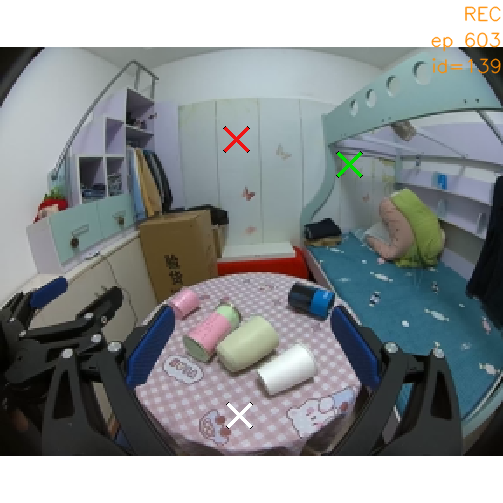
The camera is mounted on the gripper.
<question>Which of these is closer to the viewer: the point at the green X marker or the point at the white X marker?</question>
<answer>The point at the white X marker.</answer>
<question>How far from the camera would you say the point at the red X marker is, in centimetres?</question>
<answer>About 158.9 cm.</answer>
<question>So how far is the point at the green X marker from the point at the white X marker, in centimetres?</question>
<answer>About 206.5 cm.</answer>
